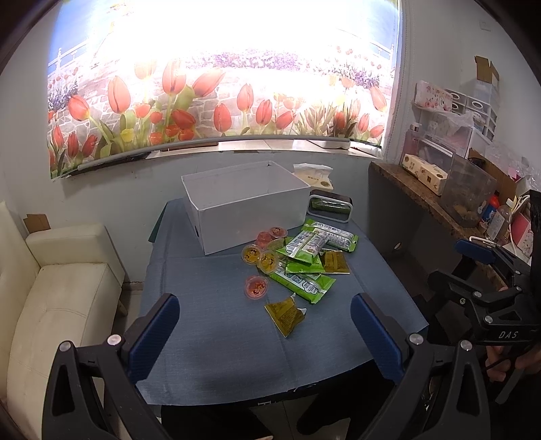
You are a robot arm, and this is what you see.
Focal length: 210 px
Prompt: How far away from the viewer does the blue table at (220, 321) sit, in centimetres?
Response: Approximately 34.0 cm

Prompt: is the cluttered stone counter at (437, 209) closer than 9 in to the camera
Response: No

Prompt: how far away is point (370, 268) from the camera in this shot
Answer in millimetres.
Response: Approximately 462 mm

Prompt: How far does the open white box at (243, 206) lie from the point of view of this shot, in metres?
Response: Approximately 0.442 m

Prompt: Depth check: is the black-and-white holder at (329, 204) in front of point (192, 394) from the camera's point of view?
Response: No

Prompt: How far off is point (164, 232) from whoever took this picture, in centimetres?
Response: Approximately 52.0 cm

